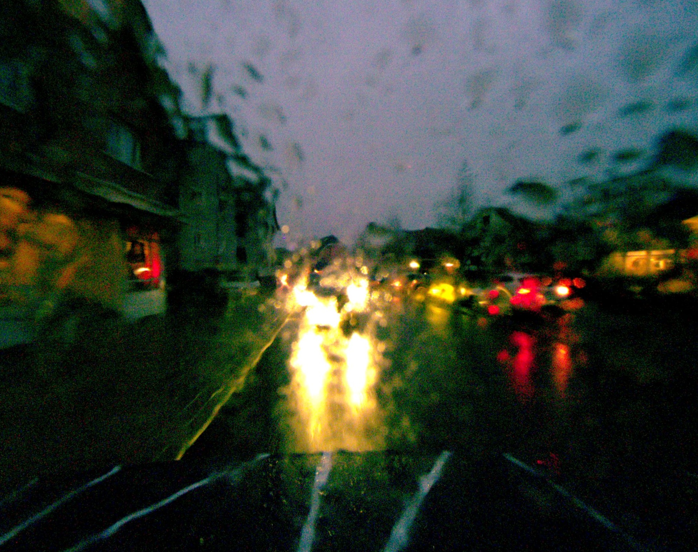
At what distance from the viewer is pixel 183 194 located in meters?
17.8

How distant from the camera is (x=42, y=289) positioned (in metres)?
6.98

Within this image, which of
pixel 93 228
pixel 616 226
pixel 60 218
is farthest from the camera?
pixel 616 226

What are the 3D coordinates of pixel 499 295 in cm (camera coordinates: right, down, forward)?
(501, 67, 1220)

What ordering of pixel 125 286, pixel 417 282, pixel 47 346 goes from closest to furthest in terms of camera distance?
pixel 47 346, pixel 125 286, pixel 417 282

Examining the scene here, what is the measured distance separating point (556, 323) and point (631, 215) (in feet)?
88.9

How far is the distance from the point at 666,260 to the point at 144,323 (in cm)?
4237

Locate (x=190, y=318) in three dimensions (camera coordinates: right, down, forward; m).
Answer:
(-5.65, 1.49, 12.01)

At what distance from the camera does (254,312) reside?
14.7 m

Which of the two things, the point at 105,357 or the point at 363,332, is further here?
the point at 363,332

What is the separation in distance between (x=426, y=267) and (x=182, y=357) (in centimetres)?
3373

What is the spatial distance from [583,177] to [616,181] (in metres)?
3.15

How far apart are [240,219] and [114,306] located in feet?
73.5

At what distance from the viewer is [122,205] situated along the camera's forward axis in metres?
8.24

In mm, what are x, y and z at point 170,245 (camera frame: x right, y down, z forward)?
(-9251, -1566, 17498)

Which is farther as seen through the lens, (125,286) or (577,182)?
(577,182)

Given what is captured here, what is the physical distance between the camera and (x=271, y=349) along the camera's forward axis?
7866mm

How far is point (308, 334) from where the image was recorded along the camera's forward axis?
439 inches

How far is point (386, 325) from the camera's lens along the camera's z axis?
11.0m

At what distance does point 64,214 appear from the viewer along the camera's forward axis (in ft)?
25.4

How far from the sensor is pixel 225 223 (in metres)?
23.0

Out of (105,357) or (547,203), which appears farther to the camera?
(547,203)

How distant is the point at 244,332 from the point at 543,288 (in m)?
9.06
